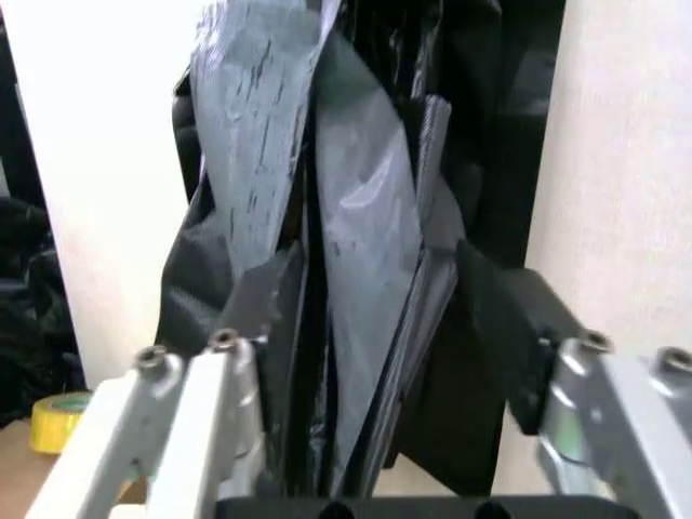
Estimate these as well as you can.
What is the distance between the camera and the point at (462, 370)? About 27 centimeters
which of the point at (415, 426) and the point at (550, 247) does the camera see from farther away The point at (415, 426)
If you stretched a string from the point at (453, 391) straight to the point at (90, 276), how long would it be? About 61 centimeters
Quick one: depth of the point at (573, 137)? About 24 centimeters
